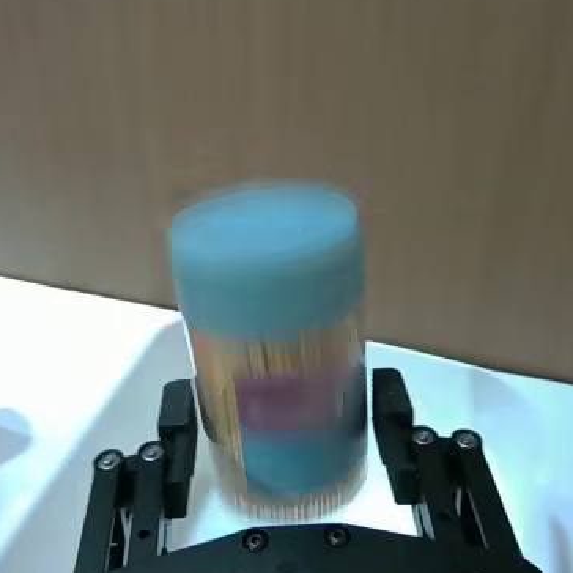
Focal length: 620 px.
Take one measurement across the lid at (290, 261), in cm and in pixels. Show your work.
Physical span ≈ 4.2 cm
Opposite edges: (174, 271), (362, 255)
Apparent span = √((362 − 174)² + (271 − 255)²) = 189 px
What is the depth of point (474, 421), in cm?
31.0
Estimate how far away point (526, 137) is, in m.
0.37
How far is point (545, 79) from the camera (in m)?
0.35
